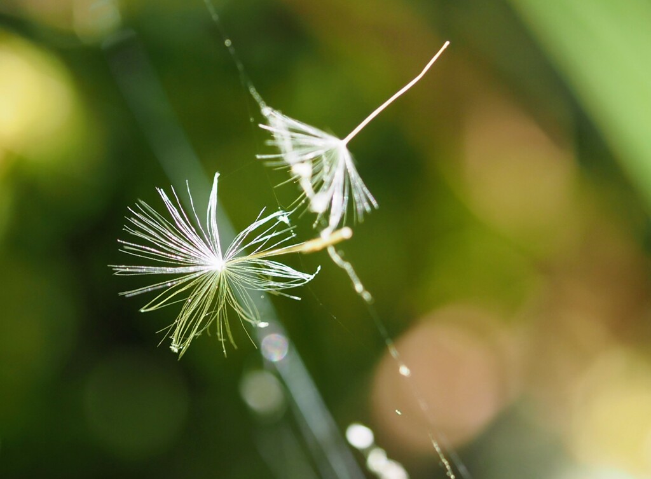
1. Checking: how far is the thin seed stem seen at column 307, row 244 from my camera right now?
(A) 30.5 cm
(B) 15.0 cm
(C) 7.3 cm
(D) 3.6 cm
(D) 3.6 cm
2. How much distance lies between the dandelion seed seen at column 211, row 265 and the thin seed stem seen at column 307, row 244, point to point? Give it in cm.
1.4 cm
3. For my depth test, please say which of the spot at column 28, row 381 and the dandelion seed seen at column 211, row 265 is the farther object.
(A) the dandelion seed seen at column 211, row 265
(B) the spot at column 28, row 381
(B) the spot at column 28, row 381
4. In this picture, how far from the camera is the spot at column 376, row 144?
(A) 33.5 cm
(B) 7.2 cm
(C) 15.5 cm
(B) 7.2 cm
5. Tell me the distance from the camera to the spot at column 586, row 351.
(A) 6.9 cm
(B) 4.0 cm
(A) 6.9 cm
